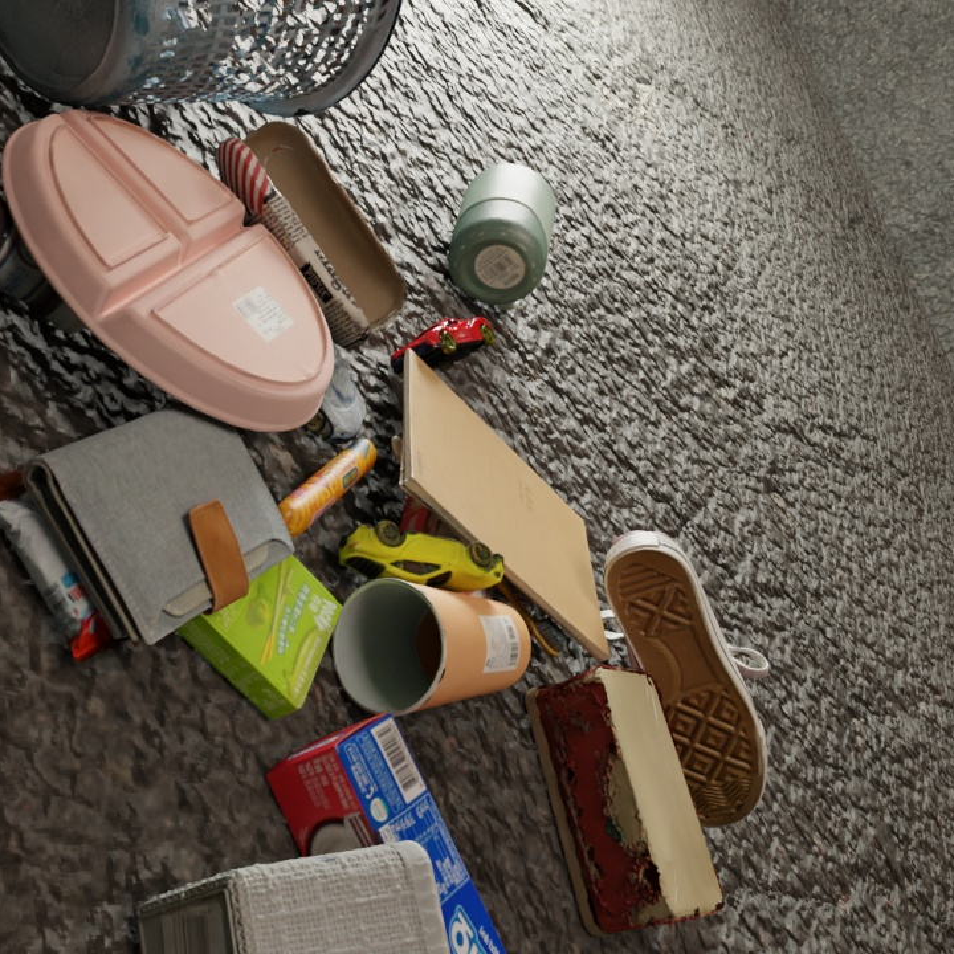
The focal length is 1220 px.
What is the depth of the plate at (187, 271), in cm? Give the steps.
Endpoints: (16, 129), (308, 421)
Physical size ≈ 23.5 cm
Size in pixels = sqrt((308 - 16)^2 + (421 - 129)^2) = 413 px
Depth = focal length * physical size / size in pixels = 1220 * 23.5 / 413 = 69.4 cm
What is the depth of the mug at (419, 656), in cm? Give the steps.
Endpoints: (332, 647), (532, 647)
Physical size ≈ 12.1 cm
Size in pixels = 532 - 332 = 200 px
Depth = focal length * physical size / size in pixels = 1220 * 12.1 / 200 = 73.8 cm
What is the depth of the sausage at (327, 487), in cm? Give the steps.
Endpoints: (284, 522), (375, 446)
Physical size ≈ 7.3 cm
Size in pixels = sqrt((375 - 284)^2 + (522 - 446)^2) = 119 px
Depth = focal length * physical size / size in pixels = 1220 * 7.3 / 119 = 74.8 cm
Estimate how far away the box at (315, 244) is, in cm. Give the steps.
Endpoints: (249, 134), (383, 326)
Physical size ≈ 15.8 cm
Size in pixels = sqrt((383 - 249)^2 + (326 - 134)^2) = 234 px
Depth = focal length * physical size / size in pixels = 1220 * 15.8 / 234 = 82.4 cm
